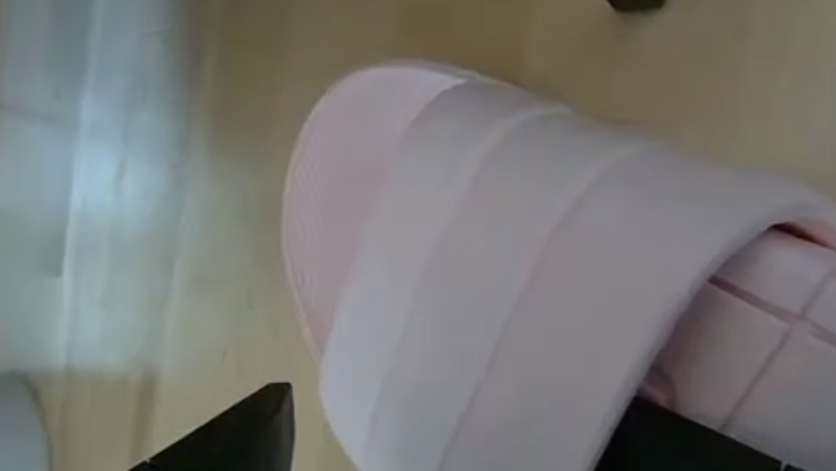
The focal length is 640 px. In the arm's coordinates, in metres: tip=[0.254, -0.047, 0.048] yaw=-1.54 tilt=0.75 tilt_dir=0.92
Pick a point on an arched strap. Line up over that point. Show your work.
Arched strap: pixel (517, 314)
Going straight down, the gripper lands at: (566, 391)
Gap right in the picture ≈ 0.018 m (measured parallel to the ground, though from here the point appears left of the landing spot)
Gap up in the picture ≈ 0.015 m
Picture right, in the arm's axes = (cos(yaw), sin(yaw)) = (cos(-1.54), sin(-1.54)) = (0.031, -1.000)
Picture up, in the arm's axes = (-sin(yaw), cos(yaw)) = (1.000, 0.031)
Move = gap right · picture right + gap up · picture up = 0.018 · (0.031, -1.000) + 0.015 · (1.000, 0.031) = (0.016, -0.018) m
Target = tip + move = (0.254, -0.047) + (0.016, -0.018) = (0.270, -0.065) m
Distance to move = √(0.016² + (-0.018)²) = 0.024 m
Already lined up (within 0.02 m)? 0.024 ≥ 0.02, so no
